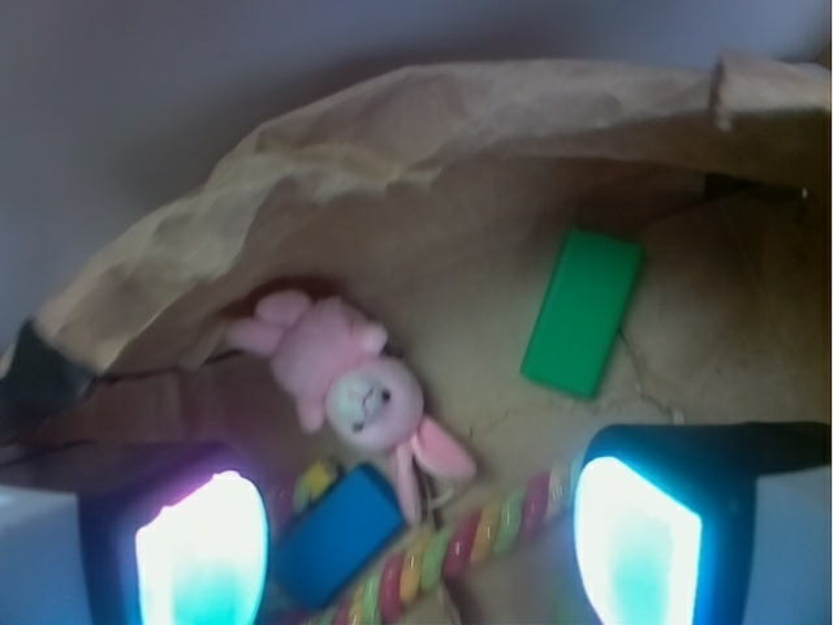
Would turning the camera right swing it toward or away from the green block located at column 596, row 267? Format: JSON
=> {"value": "toward"}
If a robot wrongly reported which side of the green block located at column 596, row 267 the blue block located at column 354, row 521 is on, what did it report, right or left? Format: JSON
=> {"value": "right"}
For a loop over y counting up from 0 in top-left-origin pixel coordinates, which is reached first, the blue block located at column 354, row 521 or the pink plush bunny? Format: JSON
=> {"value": "the pink plush bunny"}
